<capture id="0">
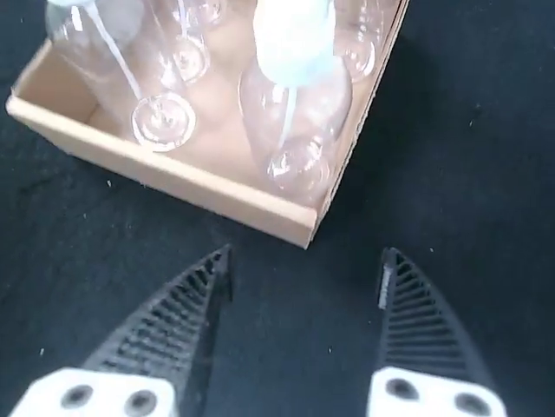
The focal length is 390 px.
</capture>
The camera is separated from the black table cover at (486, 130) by 21 cm.
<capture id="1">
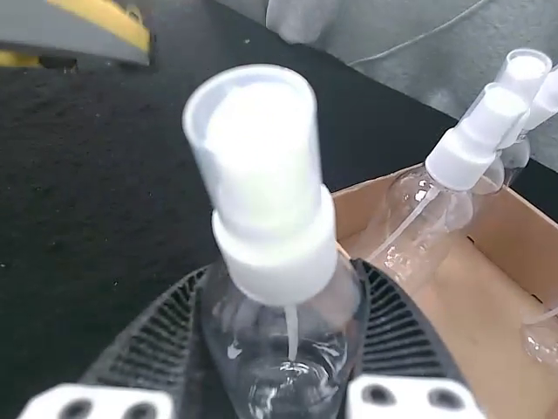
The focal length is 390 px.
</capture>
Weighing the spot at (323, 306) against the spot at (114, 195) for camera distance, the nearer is the spot at (323, 306).
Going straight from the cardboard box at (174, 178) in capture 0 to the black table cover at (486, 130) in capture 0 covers 16 cm.
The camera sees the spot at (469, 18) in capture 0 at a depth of 23 cm.
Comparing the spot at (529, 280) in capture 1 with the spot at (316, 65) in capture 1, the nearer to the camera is the spot at (529, 280) in capture 1.
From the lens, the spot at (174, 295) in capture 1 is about 11 cm away.
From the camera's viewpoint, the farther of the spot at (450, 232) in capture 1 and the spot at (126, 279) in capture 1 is the spot at (126, 279) in capture 1.
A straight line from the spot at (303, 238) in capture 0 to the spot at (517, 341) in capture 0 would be 11 cm long.
